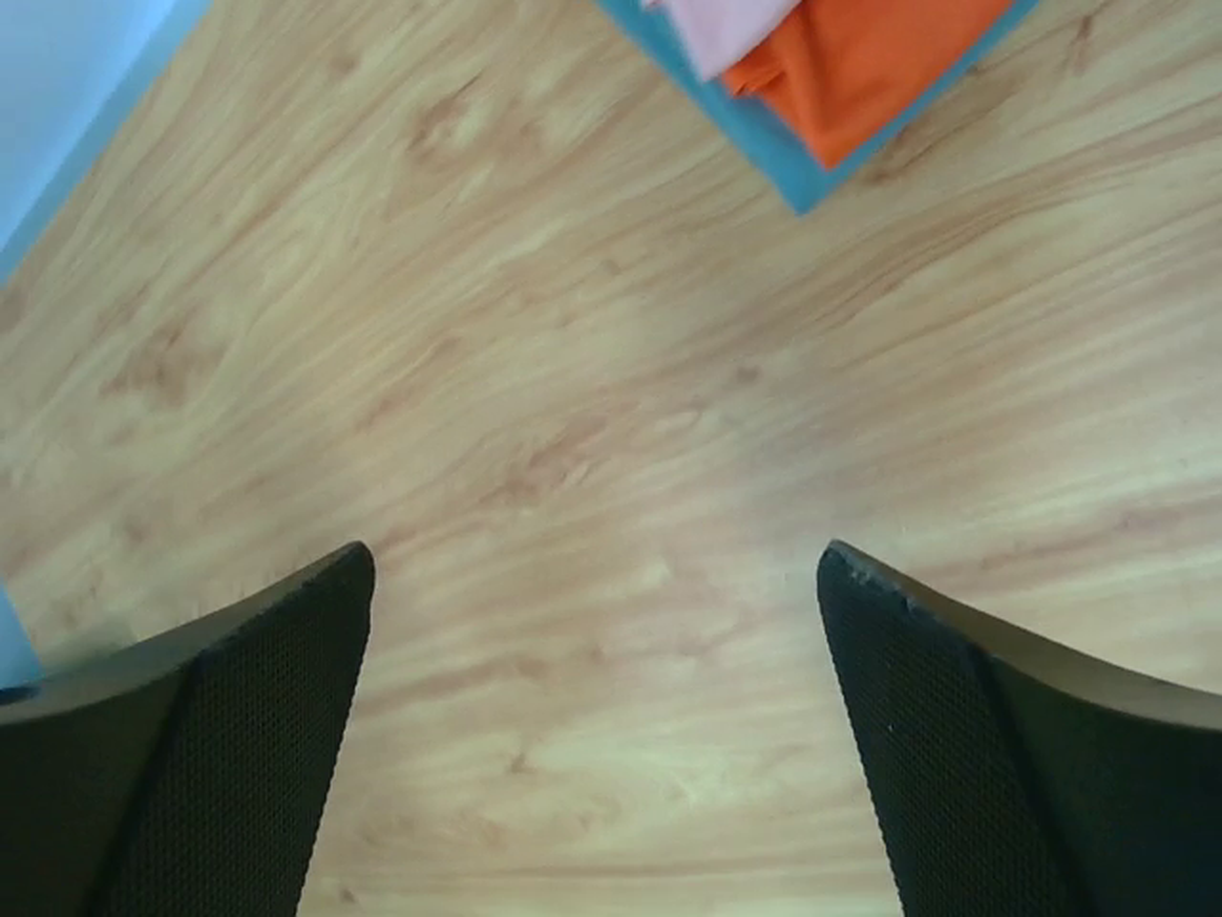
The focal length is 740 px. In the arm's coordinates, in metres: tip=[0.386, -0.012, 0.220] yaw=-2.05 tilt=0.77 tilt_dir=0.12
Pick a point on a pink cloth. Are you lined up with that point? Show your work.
Pink cloth: pixel (718, 29)
Where the gripper would land if lowered vertically: (825, 400)
Offset right in the picture ≈ -0.033 m
Offset up in the picture ≈ 0.137 m
Picture right, in the arm's axes = (cos(yaw), sin(yaw)) = (cos(-2.05), sin(-2.05)) = (-0.461, -0.887)
Picture up, in the arm's axes = (-sin(yaw), cos(yaw)) = (0.887, -0.461)
Move = offset right * picture right + offset up * picture up = -0.033 * (-0.461, -0.887) + 0.137 * (0.887, -0.461) = (0.137, -0.034) m
Goal = tip + move = (0.386, -0.012) + (0.137, -0.034) = (0.523, -0.046) m
Length of the move = sqrt(0.137^2 + (-0.034)^2) = 0.141 m
Lined up (within 0.02 m)? 0.141 >= 0.02, so no
